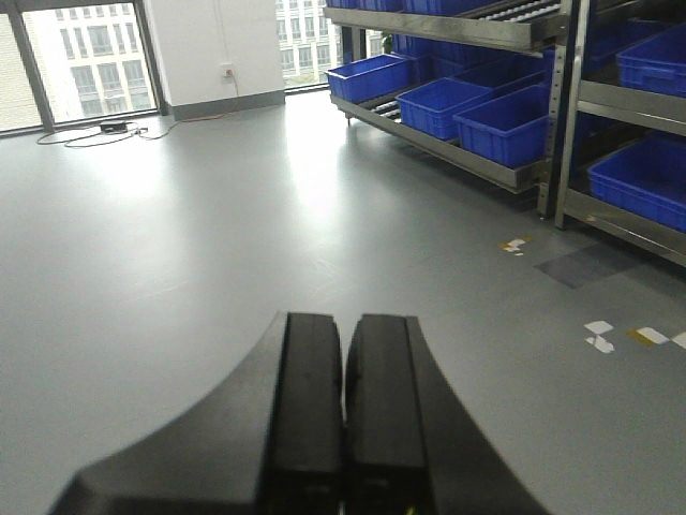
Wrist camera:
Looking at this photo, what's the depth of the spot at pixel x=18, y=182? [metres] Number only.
2.974
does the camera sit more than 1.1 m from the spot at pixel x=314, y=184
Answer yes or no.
Yes
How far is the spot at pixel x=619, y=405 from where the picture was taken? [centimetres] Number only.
126.3
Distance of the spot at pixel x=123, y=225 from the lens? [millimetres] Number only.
2360
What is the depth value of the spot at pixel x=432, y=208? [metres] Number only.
2.287
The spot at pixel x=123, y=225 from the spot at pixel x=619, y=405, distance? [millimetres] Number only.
1991
